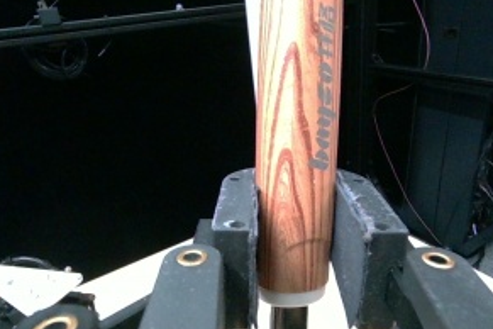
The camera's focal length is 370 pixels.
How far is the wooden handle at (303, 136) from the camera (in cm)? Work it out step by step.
Actual size ≈ 2.0 cm
Endpoints: (257, 135), (338, 138)
Size in pixels = √((338 - 257)² + (138 - 135)²) = 81 px
Distance from the camera = focal length × actual size / size in pixels = 370 × 2.0 / 81 = 9.1 cm
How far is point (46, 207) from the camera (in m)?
1.051
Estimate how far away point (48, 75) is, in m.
0.937
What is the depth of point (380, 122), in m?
1.510
